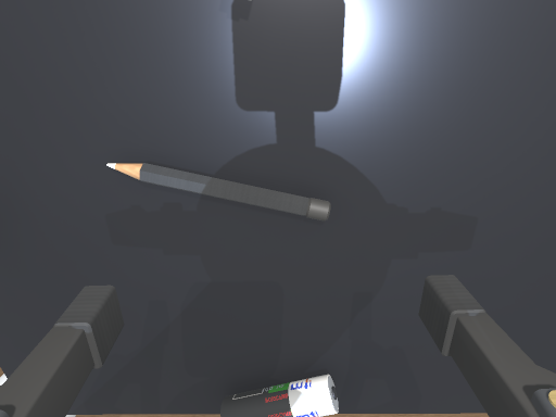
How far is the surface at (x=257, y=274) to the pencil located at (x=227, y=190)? About 2.1 in
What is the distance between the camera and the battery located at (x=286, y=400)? About 8.0 in
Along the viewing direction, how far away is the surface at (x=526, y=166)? About 5.9 in
